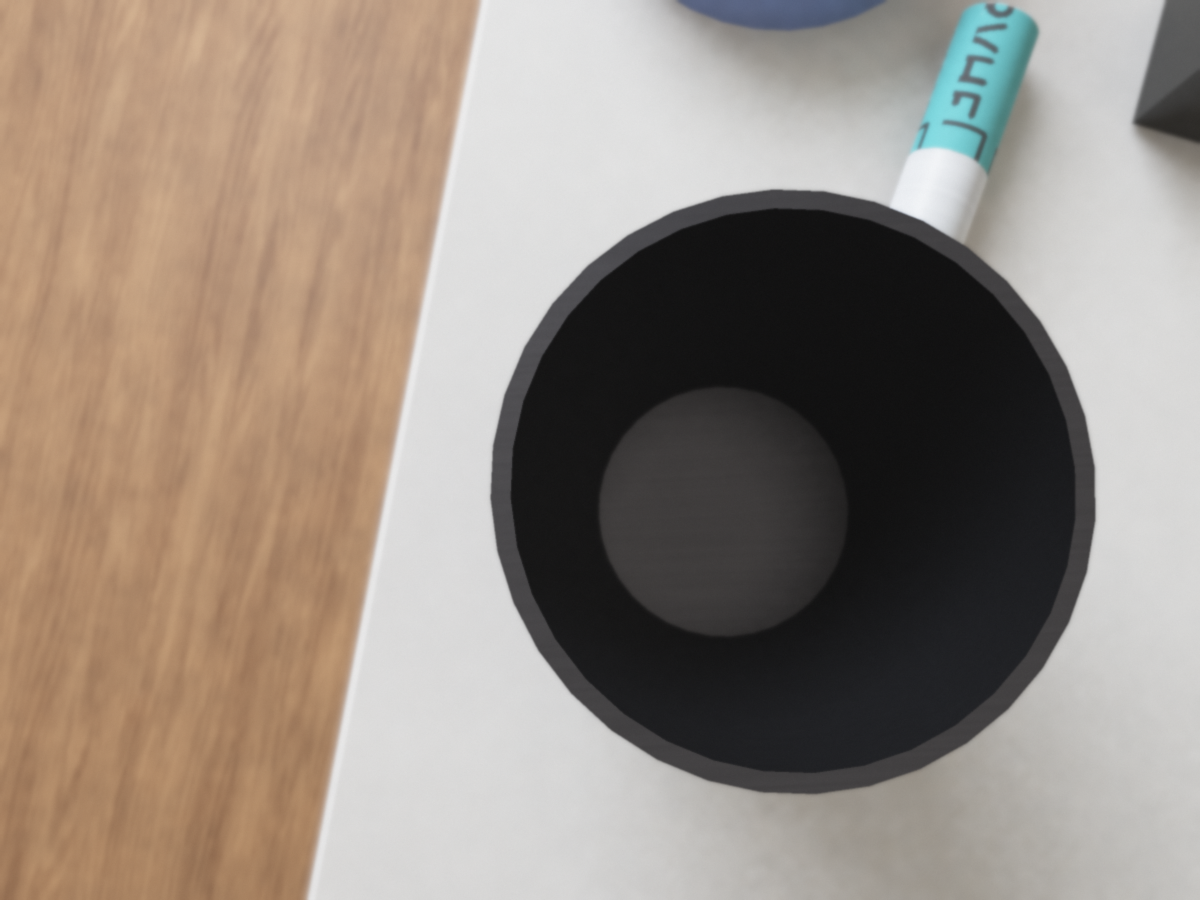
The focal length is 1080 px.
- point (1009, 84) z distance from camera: 24.2 cm
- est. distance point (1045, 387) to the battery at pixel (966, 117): 10.2 cm
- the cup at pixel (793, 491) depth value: 24.5 cm
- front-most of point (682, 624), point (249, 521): point (682, 624)
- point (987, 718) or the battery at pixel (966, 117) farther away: the battery at pixel (966, 117)
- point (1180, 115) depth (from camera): 24.8 cm
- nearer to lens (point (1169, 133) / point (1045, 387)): point (1045, 387)
